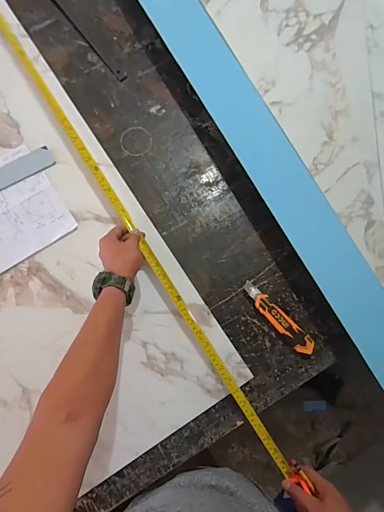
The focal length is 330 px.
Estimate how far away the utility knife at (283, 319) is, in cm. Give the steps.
Opposite edges: (244, 284), (313, 353)
Actual size across the line of sight ≈ 18.9 cm
Apparent size = √((313 - 244)² + (353 - 284)²) = 98 px
Depth = focal length × actual size / apparent size = 330 × 18.9 / 98 = 63.6 cm
